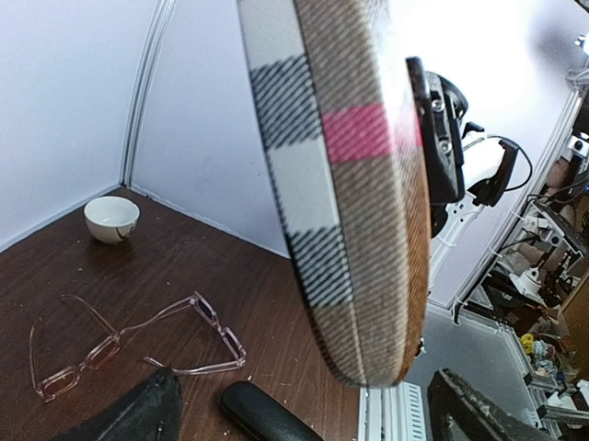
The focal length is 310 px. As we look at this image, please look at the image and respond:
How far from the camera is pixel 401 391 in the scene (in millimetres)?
493

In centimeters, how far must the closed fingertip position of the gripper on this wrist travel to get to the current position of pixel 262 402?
32.6

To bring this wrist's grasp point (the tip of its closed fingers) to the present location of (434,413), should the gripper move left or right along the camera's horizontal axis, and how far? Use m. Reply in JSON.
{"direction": "right", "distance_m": 0.043}

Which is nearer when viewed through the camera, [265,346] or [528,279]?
[265,346]

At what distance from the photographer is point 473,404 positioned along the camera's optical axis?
6.5 cm

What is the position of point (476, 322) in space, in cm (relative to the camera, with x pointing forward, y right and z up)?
(79.3, 51.5, -27.7)

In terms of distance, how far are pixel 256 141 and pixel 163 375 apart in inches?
27.16

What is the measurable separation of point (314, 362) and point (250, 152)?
0.499m

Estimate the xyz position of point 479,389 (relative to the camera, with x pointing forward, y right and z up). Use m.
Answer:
(0.548, 0.390, -0.353)

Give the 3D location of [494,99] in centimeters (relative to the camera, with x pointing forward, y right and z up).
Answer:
(57.7, 44.2, 30.0)

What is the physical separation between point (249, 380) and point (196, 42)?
29.35 inches

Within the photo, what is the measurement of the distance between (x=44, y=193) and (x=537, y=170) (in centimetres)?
114.6

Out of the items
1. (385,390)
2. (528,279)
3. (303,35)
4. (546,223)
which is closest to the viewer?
(303,35)

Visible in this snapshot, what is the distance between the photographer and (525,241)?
0.682 metres

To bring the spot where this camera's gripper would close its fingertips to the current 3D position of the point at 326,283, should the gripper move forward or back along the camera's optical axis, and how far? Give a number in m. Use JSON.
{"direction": "back", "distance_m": 0.032}

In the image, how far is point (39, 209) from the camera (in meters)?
0.498

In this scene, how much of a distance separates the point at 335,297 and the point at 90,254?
60.9 cm

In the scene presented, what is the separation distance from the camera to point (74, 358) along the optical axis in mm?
323

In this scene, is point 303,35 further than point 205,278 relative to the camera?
No

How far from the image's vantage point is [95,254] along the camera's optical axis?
510 millimetres

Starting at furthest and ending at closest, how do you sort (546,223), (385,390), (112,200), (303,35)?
(546,223)
(112,200)
(385,390)
(303,35)

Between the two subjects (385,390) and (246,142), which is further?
(246,142)

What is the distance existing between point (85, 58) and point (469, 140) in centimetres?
72.3

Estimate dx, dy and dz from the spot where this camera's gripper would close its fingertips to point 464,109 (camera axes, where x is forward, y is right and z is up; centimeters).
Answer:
(13.2, 13.6, 15.5)

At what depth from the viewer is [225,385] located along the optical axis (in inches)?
15.78

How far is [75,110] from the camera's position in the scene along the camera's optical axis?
0.510 m

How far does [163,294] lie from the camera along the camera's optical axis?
19.83 inches
